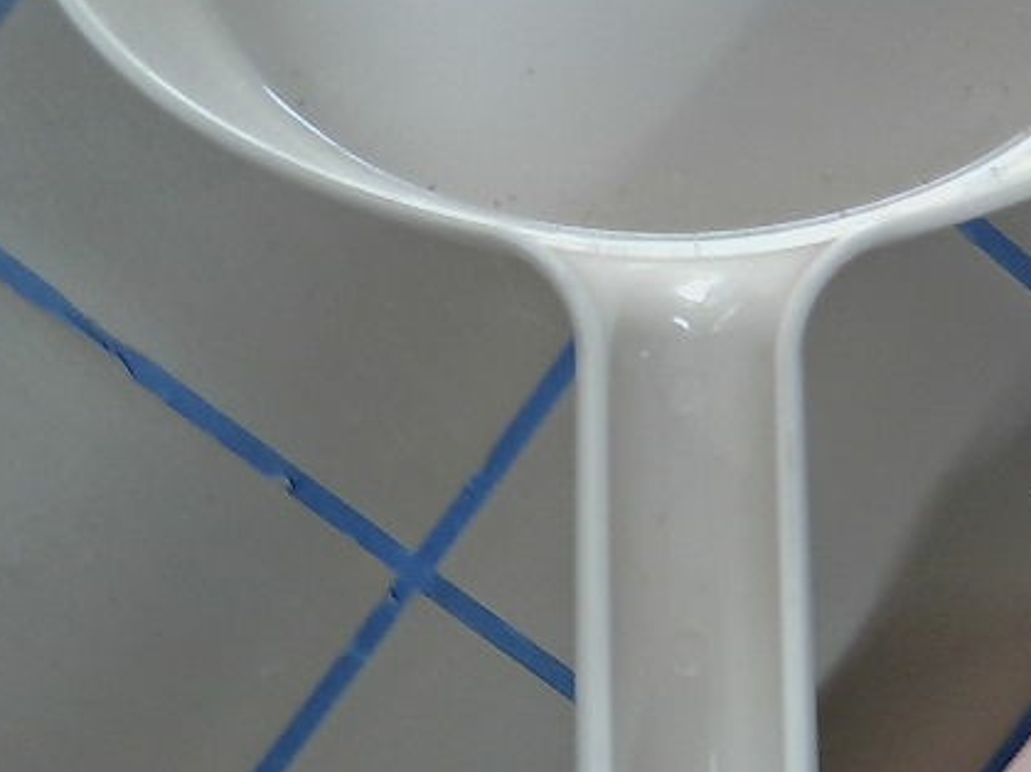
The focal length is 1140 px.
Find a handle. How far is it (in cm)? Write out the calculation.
Pixel: (697, 674)
Endpoints: (579, 660), (810, 658)
Span in pixels = √((810 − 579)² + (660 − 658)²) = 231 px
Actual span ≈ 2.8 cm
Depth = focal length × actual span ÷ span in pixels = 1140 × 2.8 ÷ 231 = 13.8 cm
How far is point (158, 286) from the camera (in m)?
0.416
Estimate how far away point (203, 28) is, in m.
0.188
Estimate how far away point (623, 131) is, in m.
0.200
